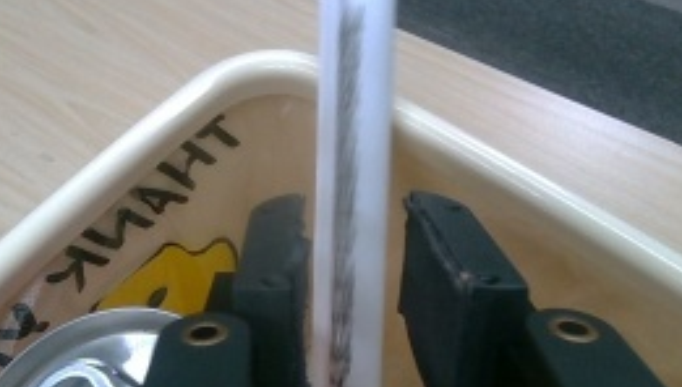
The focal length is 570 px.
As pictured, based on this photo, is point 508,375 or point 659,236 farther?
point 659,236

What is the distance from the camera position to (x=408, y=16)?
51.67 inches

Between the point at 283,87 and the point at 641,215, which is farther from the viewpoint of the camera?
the point at 641,215

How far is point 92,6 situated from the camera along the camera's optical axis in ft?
1.30

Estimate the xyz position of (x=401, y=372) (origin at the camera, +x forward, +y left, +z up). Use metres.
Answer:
(0.236, -0.024, -0.074)

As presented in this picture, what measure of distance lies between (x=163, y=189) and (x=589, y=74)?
122.3 cm

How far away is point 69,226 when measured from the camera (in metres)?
0.13

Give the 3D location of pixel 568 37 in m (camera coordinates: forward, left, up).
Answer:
(1.273, -0.493, 0.338)

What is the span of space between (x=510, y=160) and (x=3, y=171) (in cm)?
29.8

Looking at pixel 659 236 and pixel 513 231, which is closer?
pixel 513 231

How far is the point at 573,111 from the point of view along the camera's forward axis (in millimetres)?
339

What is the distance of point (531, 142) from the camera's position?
0.33 metres

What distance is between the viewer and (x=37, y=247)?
0.12 m

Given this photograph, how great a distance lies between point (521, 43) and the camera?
4.146ft

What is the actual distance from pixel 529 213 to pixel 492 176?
12 millimetres

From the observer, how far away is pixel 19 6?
1.306ft

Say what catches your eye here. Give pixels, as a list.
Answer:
- upright white tube (351,147)

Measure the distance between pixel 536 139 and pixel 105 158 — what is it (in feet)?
0.84
